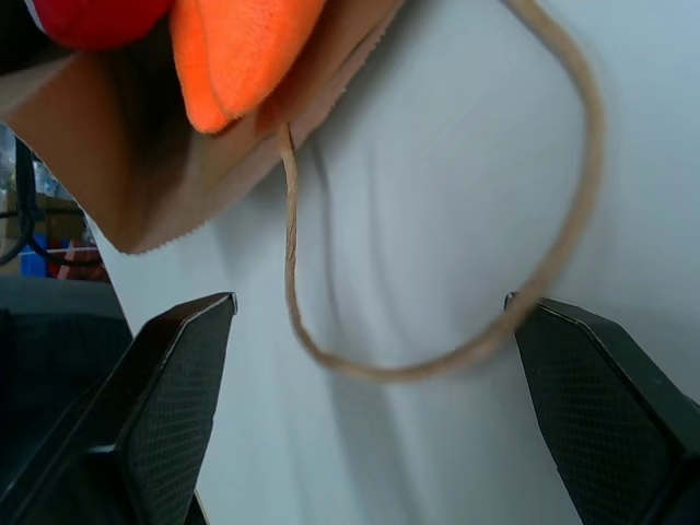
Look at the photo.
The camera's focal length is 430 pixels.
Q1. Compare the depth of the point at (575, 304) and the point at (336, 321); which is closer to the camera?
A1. point at (575, 304)

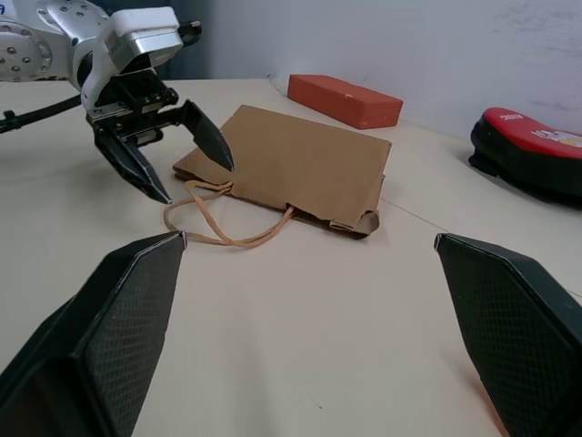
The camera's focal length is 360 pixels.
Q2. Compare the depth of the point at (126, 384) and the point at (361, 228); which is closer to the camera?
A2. point at (126, 384)

